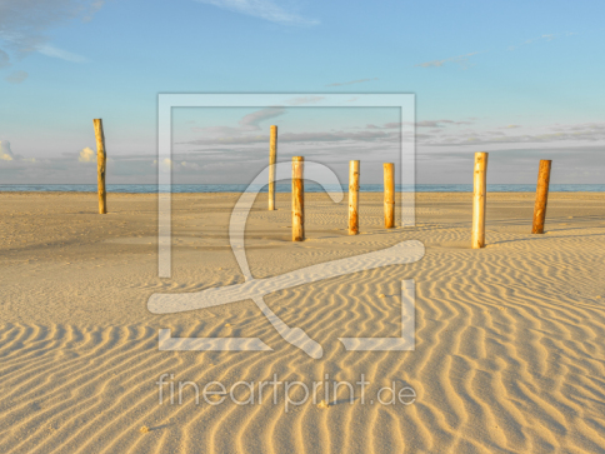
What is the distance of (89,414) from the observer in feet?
12.1

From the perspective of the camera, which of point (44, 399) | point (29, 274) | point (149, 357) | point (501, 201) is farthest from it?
point (501, 201)

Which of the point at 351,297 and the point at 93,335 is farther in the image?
the point at 351,297

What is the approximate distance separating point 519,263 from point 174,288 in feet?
21.4

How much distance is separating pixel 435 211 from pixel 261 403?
897 inches

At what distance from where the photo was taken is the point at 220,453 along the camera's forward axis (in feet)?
10.5

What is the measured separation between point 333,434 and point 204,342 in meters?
2.33

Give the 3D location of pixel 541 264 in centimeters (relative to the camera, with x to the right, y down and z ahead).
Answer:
(450, 72, 1038)

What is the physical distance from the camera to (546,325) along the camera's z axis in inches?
237

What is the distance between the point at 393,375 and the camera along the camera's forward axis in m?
4.51

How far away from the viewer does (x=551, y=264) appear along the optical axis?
1038 cm

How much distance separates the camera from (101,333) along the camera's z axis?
5.71 meters

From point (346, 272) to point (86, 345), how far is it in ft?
17.4

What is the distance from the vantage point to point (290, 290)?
8.06 meters

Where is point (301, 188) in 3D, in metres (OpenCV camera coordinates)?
(-0.03, -0.92, 13.19)

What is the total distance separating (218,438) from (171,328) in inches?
108

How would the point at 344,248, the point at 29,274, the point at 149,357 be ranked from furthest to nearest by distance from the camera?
1. the point at 344,248
2. the point at 29,274
3. the point at 149,357

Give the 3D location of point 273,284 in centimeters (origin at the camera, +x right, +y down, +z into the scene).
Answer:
(-47, 91, 851)

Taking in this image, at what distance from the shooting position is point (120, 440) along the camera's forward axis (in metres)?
3.33

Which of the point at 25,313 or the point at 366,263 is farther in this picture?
the point at 366,263

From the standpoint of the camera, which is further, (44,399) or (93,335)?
(93,335)

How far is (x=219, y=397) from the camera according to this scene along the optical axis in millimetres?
4074

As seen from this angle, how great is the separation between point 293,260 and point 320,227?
25.0 ft
